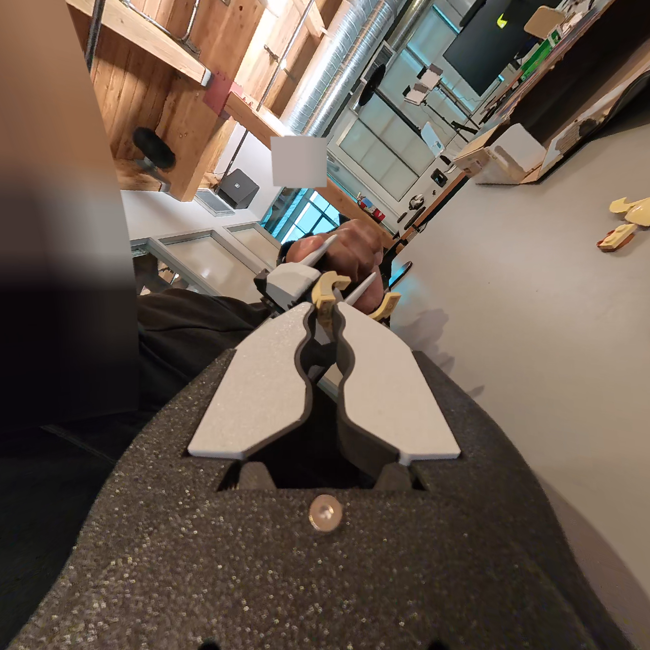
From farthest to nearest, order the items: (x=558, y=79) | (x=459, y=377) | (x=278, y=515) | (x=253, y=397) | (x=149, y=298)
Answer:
1. (x=558, y=79)
2. (x=149, y=298)
3. (x=459, y=377)
4. (x=253, y=397)
5. (x=278, y=515)

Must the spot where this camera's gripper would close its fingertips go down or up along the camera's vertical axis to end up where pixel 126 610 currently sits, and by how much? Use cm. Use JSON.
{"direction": "down", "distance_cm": 5.0}

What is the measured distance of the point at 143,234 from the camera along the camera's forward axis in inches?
101.43

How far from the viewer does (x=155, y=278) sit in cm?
276.4

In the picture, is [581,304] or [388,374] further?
[581,304]

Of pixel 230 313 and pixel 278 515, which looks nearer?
pixel 278 515

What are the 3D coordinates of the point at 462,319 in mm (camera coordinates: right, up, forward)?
(131, 5, 261)

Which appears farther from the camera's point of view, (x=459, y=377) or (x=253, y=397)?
(x=459, y=377)

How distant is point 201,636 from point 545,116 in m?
0.773

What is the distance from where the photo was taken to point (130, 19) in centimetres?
186.0

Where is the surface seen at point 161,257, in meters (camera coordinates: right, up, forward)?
(-1.568, 0.650, 2.613)

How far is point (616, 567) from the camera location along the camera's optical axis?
0.277 ft

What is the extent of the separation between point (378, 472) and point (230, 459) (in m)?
0.038

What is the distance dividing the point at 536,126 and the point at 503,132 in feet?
0.853

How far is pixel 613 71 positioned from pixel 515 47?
5423mm

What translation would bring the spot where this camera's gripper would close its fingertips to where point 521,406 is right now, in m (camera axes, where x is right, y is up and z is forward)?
(0.107, -0.054, 0.004)

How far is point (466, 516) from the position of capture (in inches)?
1.96

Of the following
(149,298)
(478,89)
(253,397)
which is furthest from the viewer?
(478,89)

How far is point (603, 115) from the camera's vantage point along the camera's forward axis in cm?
28.2

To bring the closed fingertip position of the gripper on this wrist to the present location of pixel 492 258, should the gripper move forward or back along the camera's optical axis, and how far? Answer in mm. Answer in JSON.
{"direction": "forward", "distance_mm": 154}

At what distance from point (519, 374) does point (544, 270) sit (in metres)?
0.100

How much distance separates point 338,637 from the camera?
3.7 centimetres

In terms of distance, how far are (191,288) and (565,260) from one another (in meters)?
3.049

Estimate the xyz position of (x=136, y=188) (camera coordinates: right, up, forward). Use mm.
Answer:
(-2051, 1490, 2974)

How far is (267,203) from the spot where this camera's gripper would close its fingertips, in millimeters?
4851

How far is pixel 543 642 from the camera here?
0.122 feet

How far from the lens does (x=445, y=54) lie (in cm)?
404.1
